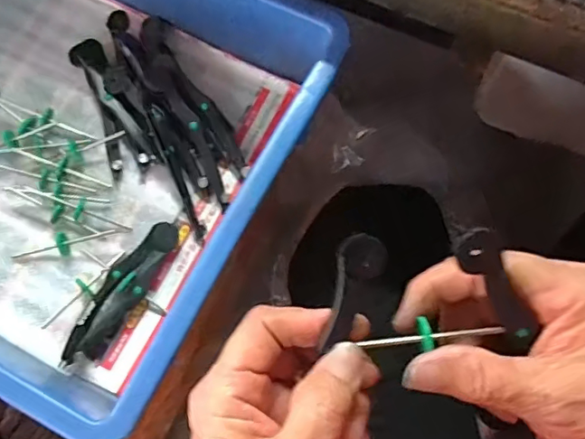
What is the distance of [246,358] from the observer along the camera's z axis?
0.699ft

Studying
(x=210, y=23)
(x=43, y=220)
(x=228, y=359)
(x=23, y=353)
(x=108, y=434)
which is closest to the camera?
(x=228, y=359)

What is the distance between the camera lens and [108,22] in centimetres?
41.7

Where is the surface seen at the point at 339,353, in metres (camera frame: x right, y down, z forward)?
(0.019, 0.054, 0.215)

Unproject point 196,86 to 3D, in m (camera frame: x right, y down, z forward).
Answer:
(-0.073, -0.099, 0.407)

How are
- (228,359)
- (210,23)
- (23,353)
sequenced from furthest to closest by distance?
1. (210,23)
2. (23,353)
3. (228,359)

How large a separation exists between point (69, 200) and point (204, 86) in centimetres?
13.2

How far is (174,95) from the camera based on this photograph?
1.257 ft

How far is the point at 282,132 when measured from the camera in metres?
0.319

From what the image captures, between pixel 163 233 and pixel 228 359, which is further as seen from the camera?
pixel 163 233

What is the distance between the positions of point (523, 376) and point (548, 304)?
29 mm

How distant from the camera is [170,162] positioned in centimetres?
37.2

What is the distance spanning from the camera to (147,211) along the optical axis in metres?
0.375

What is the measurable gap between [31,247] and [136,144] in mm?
105

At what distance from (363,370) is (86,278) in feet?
0.720

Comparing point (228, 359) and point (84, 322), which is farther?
point (84, 322)

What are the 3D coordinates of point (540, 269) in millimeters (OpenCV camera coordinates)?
(95, 20, 217)

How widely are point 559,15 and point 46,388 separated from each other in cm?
35.6

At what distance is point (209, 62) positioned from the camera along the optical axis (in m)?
0.415

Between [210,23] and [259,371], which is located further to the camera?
[210,23]

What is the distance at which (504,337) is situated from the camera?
22.2 centimetres

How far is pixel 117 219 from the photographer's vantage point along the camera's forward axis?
37.1 cm

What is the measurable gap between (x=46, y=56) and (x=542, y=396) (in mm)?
401
